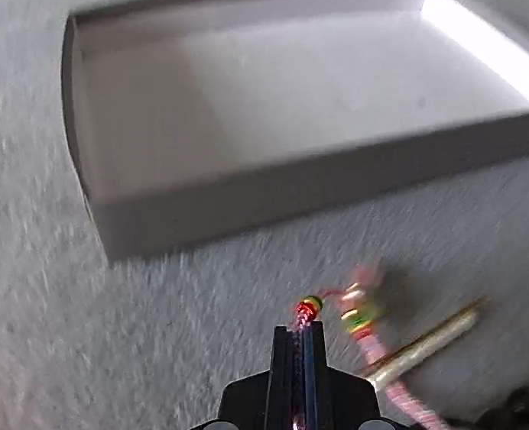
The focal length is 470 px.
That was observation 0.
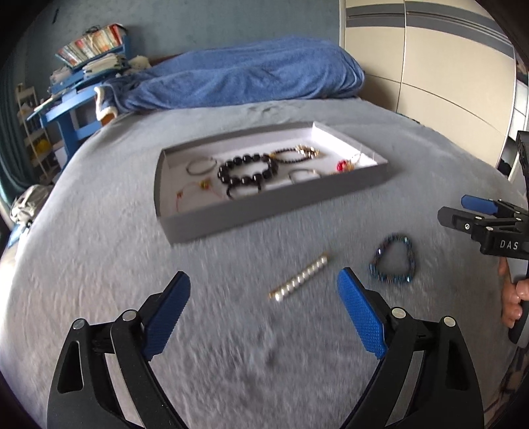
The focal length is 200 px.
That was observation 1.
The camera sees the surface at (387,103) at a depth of 1229mm.
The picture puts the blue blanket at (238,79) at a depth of 776mm.
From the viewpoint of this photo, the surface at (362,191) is 247mm away.
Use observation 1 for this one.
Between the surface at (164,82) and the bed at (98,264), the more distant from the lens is the surface at (164,82).
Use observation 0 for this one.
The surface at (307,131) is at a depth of 243mm.
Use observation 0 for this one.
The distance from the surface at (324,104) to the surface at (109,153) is 122mm.
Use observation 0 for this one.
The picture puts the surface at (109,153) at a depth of 224mm.
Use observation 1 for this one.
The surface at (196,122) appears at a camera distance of 519mm.
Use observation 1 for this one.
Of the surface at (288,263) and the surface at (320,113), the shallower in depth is the surface at (288,263).
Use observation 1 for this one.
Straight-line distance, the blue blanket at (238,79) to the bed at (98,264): 928mm.
